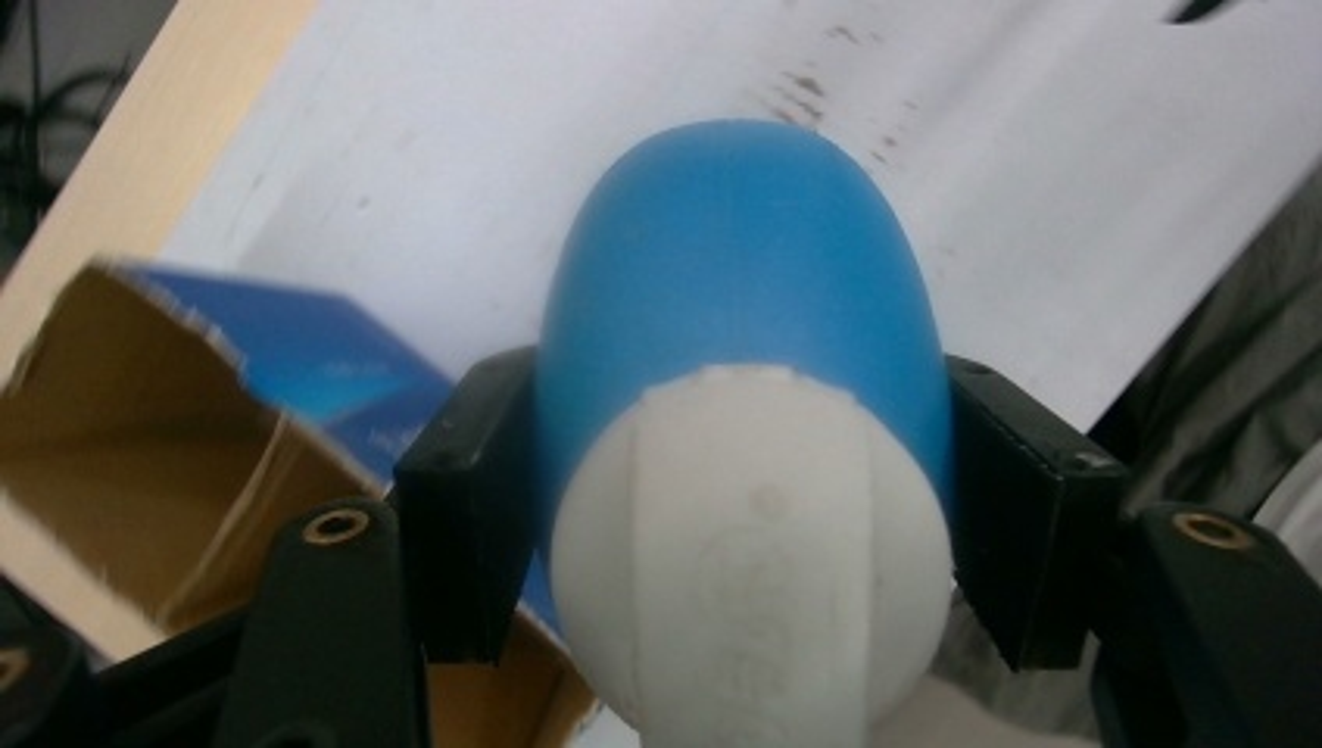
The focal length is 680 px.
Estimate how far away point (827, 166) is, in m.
0.09
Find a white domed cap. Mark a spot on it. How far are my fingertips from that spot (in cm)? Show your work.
Where the fingertips would meet: at (719, 419), depth ≈ 11.4 cm
White domed cap: at (749, 546), depth ≈ 5.7 cm
Ahead = object depth - fingertip depth = 5.7 - 11.4 = -5.7 cm
Right of the fingertips ≈ -0.2 cm
Down from the fingertips ≈ 0.7 cm
Total distance = sqrt(ahead^2 + right^2 + down^2) = sqrt((-5.7)^2 + (-0.2)^2 + 0.7^2) = 5.7 cm
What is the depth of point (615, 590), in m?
0.06
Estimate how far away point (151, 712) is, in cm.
6.3
